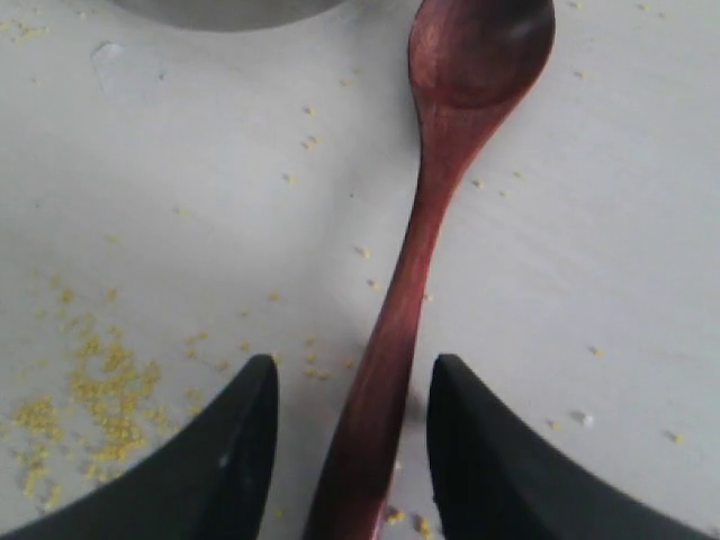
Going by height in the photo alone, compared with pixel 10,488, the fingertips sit higher.
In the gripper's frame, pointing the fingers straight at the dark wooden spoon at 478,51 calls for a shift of 36mm right and 68mm up.
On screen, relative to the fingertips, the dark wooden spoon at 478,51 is higher.
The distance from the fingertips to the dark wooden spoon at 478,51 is 102mm.
